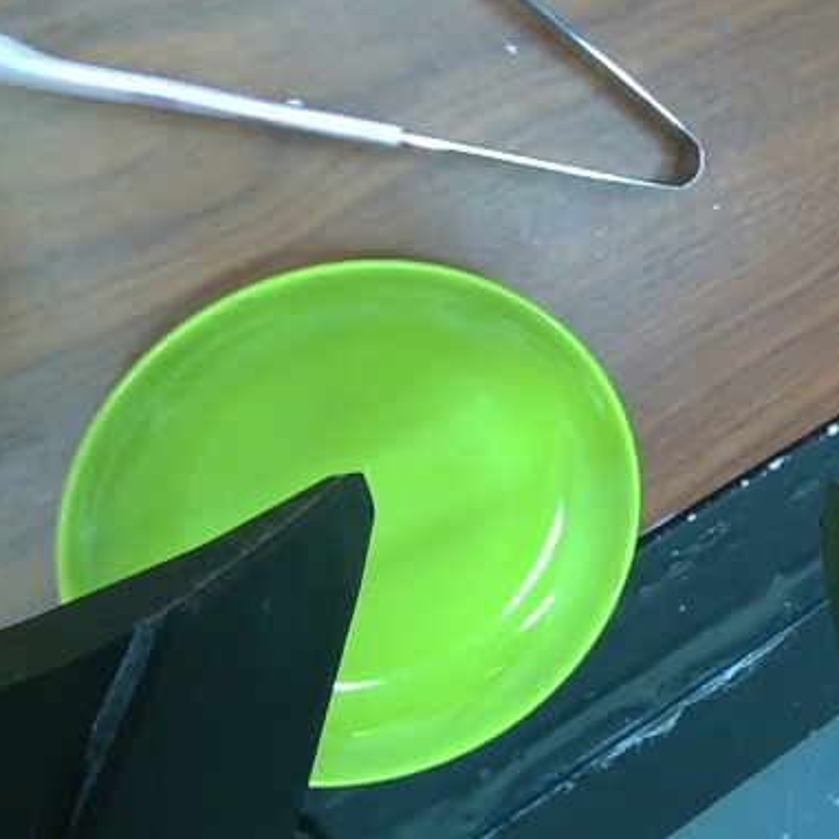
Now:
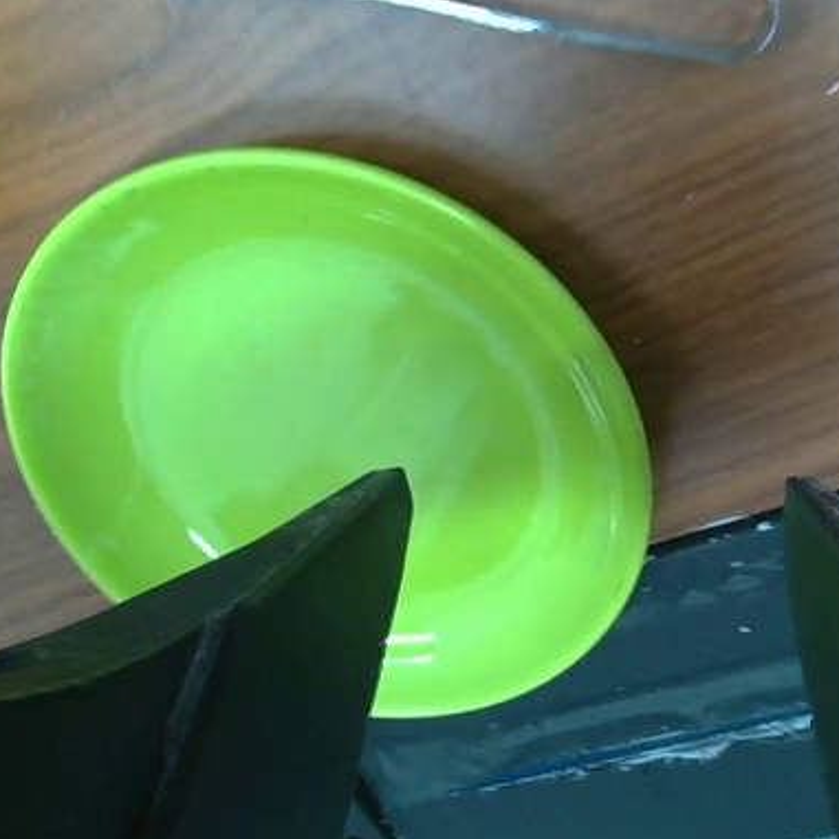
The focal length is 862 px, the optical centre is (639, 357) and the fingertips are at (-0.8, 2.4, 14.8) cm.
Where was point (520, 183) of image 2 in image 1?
[523, 280]
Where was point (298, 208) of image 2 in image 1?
[373, 306]
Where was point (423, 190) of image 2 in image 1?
[483, 279]
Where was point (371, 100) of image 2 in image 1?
[413, 226]
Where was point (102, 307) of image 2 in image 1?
[173, 413]
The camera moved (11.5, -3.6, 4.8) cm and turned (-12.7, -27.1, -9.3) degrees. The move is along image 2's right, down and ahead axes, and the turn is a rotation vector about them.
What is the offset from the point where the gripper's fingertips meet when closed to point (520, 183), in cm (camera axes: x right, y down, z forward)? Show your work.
In image 1: (523, 280)
Lens distortion: small
Without the rotation = (523, 280) rotated by (12.7, 27.1, 9.3) degrees = (981, 83)
Parallax in x = 981 - 520 = 461 px
Pixels from centre = 981 - 639 = 342 px
Depth = (focal length · move right - pixels from centre · move ahead) / parallax = (862 · 11.5 - 342 · 4.8) / 461 = (9913 - 1641.6) / 461 = 8271.4 / 461 = 17.9 cm
Right of the camera = (x - centre x) · depth / focal length = (520 - 639) · 17.9 / 862 = -2.5 cm
Down from the camera = (y - centre y) · depth / focal length = (183 - 357) · 17.9 / 862 = -3.6 cm
From the fingertips = (right, down, depth) - fingertips = (-2.5, -3.6, 17.9) - (-0.8, 2.4, 14.8) = (-1.7, -6.0, 3.1) cm
Is that point where the fingertips would close? no
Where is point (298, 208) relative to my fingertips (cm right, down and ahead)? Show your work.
In image 1: (373, 306)
Lens distortion: small
Without the rotation = (373, 306) rotated by (12.7, 27.1, 9.3) degrees = (816, 100)
Parallax in x = 816 - 298 = 518 px
Pixels from centre = 816 - 639 = 177 px
Depth = (focal length · move right - pixels from centre · move ahead) / parallax = (862 · 11.5 - 177 · 4.8) / 518 = (9913 - 849.6) / 518 = 9063.4 / 518 = 17.5 cm
Right of the camera = (x - centre x) · depth / focal length = (298 - 639) · 17.5 / 862 = -6.9 cm
Down from the camera = (y - centre y) · depth / focal length = (208 - 357) · 17.5 / 862 = -3.0 cm
From the fingertips = (right, down, depth) - fingertips = (-6.9, -3.0, 17.5) - (-0.8, 2.4, 14.8) = (-6.1, -5.4, 2.7) cm
Is that point where the fingertips would close? no
